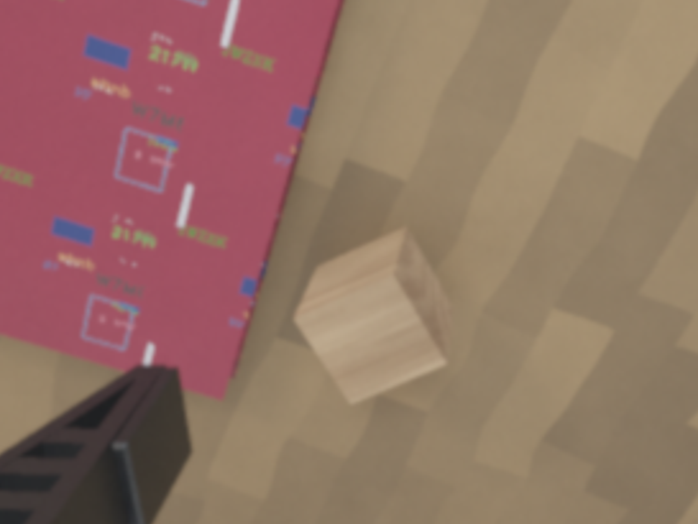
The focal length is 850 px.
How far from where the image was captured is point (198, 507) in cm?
34.5

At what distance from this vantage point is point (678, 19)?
0.760ft

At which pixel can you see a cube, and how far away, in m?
[377, 315], 0.255 m

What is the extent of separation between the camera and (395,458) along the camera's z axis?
320mm

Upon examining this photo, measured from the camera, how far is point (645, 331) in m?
0.28

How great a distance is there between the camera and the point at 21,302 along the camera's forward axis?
0.976 feet
